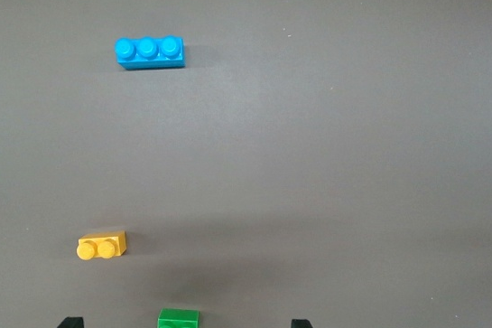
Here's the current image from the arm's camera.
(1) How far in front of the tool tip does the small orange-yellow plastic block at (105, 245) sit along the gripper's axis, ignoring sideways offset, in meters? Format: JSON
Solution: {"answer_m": 0.348}
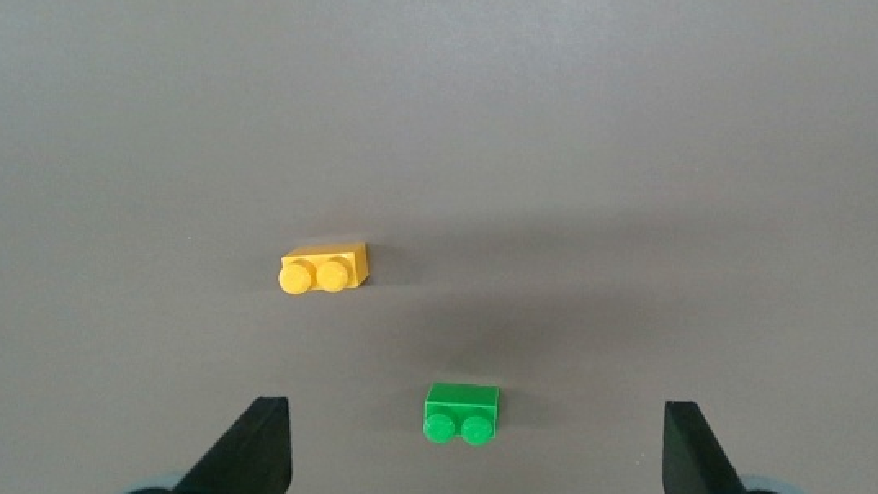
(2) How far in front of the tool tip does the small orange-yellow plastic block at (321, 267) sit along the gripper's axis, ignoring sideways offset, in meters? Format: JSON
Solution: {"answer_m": 0.346}
